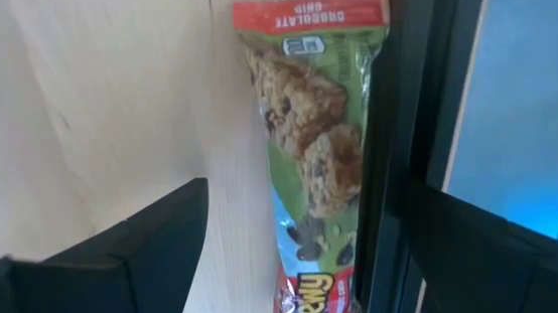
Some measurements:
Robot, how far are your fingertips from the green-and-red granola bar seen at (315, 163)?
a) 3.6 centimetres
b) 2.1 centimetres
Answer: b) 2.1 centimetres
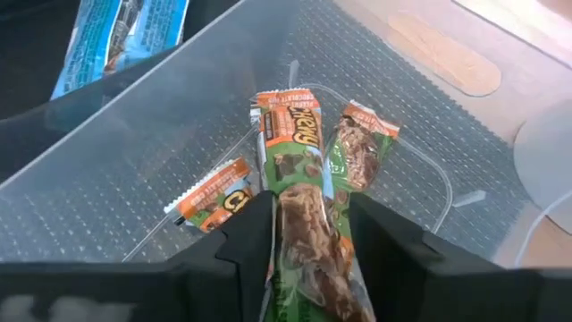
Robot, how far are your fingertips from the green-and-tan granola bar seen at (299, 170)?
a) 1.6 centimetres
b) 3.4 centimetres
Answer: a) 1.6 centimetres
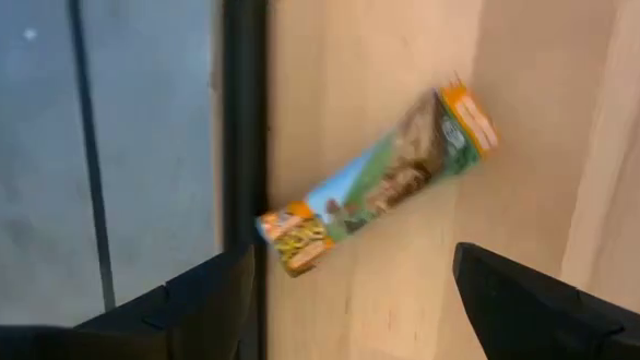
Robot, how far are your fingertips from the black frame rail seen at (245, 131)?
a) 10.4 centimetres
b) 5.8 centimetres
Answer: a) 10.4 centimetres
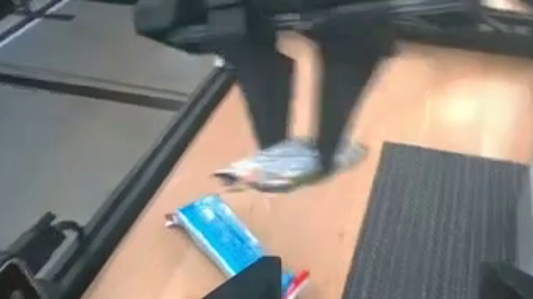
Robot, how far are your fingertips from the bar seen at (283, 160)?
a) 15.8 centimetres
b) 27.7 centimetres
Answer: a) 15.8 centimetres
